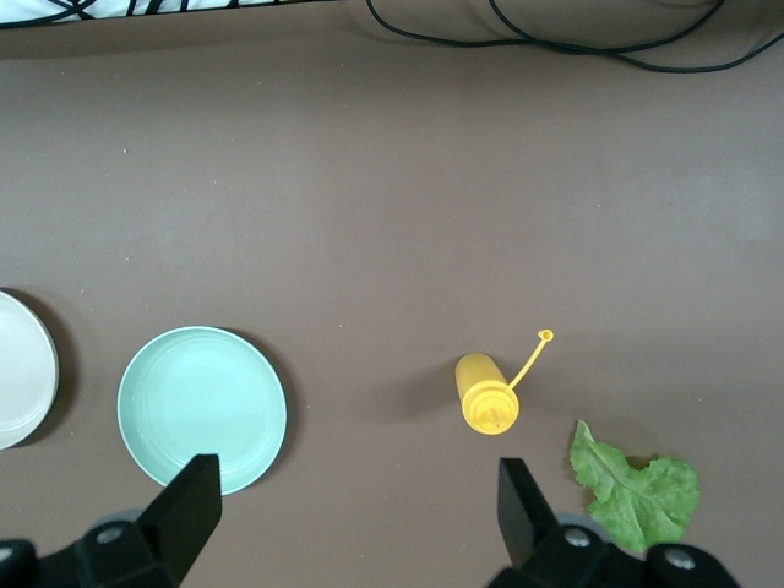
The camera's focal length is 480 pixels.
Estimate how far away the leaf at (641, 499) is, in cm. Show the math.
Real size ~ 13.4 cm
Edge pixels: (576, 474), (688, 517)
Size in the image = sqrt((688 - 576)**2 + (517 - 474)**2) = 120 px
Depth = focal length * real size / size in the image = 480 * 13.4 / 120 = 53.6 cm
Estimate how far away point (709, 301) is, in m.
0.520
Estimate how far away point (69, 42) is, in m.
0.547
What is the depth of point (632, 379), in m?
0.531
